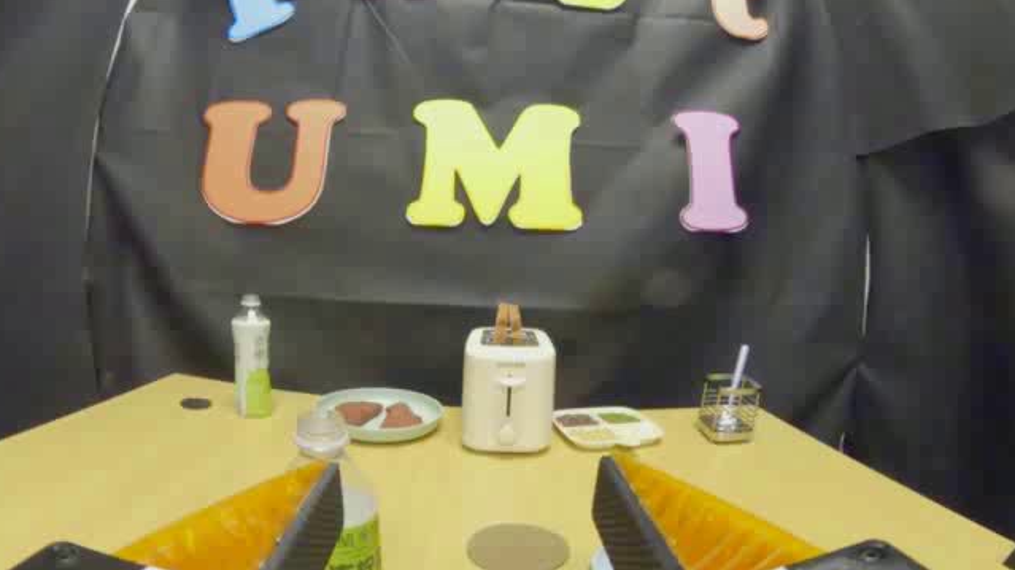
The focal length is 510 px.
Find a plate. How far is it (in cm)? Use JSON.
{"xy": [380, 415], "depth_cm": 74.3}
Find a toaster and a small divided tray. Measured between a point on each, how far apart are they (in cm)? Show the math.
Toaster: pixel (509, 389), depth ≈ 63.6 cm
Small divided tray: pixel (607, 427), depth ≈ 70.5 cm
Offset across the image ≈ 17.9 cm
Depth offset = 70.5 − 63.6 = 6.9 cm
Straight-line distance = √(offset across the image² + depth offset²) = √(17.9² + 6.9²) = 19.2 cm
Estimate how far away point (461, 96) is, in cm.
96.2
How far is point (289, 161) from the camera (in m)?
0.94
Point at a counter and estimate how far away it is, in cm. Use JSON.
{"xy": [80, 477], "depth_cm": 37.5}
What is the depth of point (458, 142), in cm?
95.8
